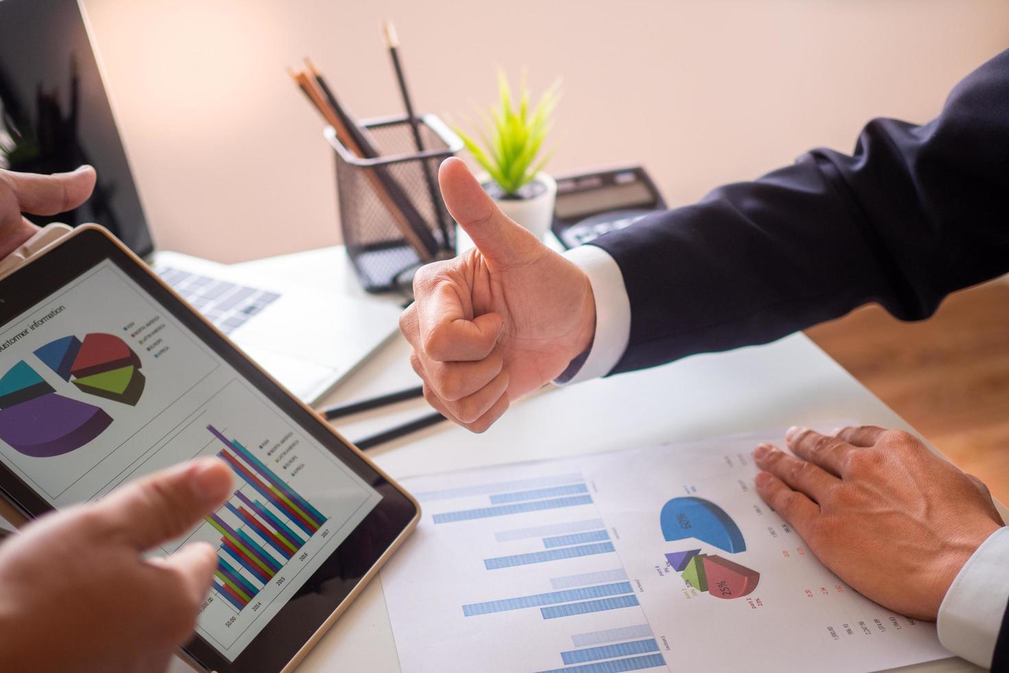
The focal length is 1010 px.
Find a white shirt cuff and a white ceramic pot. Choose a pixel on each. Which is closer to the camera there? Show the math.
White shirt cuff: at (603, 315), depth ≈ 53.2 cm
White ceramic pot: at (522, 211), depth ≈ 63.5 cm
Comparison: 53.2 < 63.5
Closer to the camera: white shirt cuff
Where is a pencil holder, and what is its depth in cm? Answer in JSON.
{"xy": [394, 200], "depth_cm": 61.6}
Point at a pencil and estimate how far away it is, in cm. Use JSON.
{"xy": [414, 126], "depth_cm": 65.4}
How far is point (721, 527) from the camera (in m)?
0.473
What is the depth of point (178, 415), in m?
0.442
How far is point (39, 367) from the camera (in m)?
0.417
